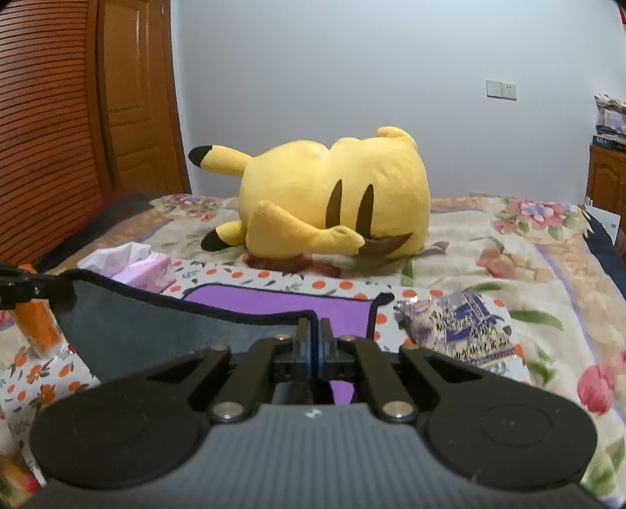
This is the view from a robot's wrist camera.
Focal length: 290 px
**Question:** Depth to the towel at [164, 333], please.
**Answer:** About 6.6 in.

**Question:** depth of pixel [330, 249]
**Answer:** About 18.9 in.

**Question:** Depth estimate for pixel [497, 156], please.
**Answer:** About 48.4 in.

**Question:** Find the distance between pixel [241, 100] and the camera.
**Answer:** About 61.1 in.

